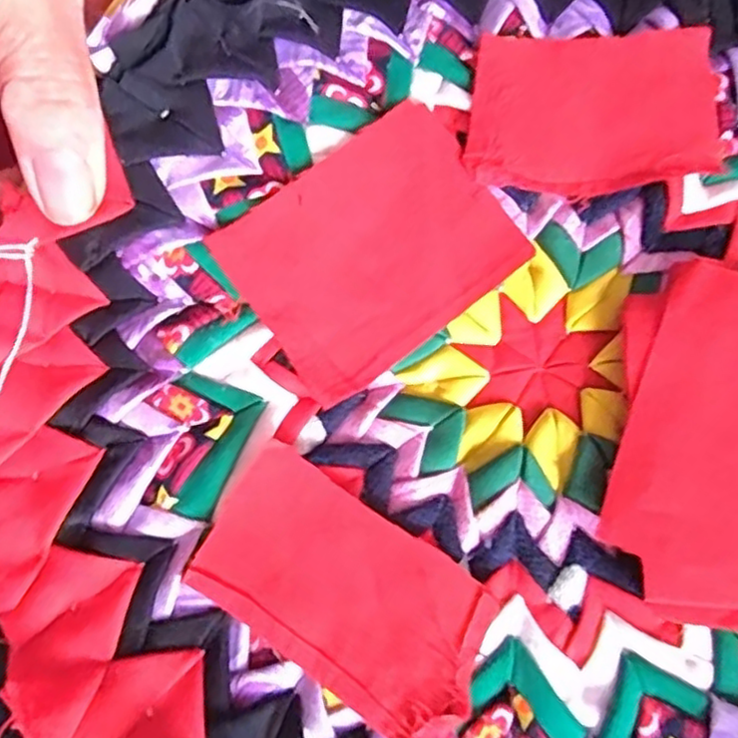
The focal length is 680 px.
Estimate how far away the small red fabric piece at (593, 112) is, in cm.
18.8
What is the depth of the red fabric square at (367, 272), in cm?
18.0
